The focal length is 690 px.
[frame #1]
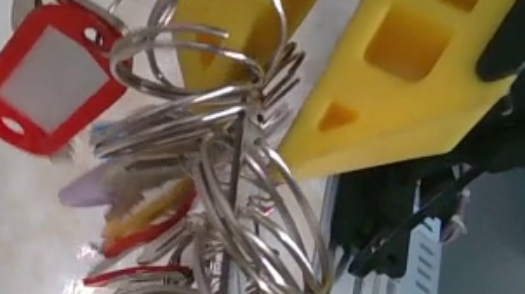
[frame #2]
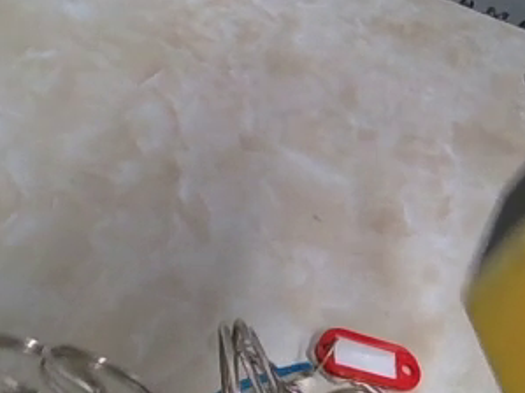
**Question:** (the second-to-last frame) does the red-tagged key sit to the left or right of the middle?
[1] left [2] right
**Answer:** 1

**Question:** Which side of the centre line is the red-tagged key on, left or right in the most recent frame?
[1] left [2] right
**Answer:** 2

